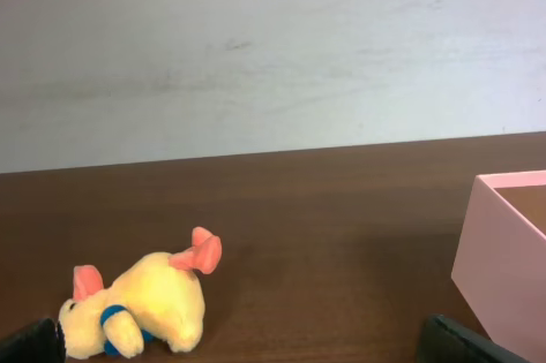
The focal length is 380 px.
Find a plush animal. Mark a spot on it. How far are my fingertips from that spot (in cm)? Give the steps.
Where the fingertips would meet: at (239, 336), depth ≈ 9.5 cm
Plush animal: at (150, 307), depth ≈ 28.3 cm
Forward = object depth - fingertip depth = 28.3 - 9.5 = 18.8 cm
Right of the fingertips ≈ -6.9 cm
Down from the fingertips ≈ 4.4 cm
Total distance = √(forward² + right² + down²) = √(18.8² + (-6.9)² + 4.4²) = 20.5 cm
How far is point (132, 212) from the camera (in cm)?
49.6
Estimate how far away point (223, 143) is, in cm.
61.6
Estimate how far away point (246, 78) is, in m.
0.56
